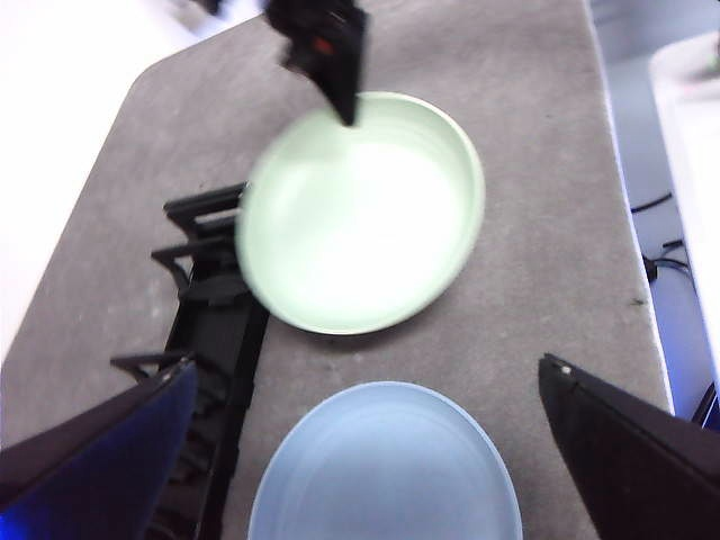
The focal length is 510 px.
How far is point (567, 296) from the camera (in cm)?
37.8
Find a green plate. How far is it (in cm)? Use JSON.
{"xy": [358, 224], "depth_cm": 45.9}
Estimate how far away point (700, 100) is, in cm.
40.4
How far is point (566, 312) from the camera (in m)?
0.373
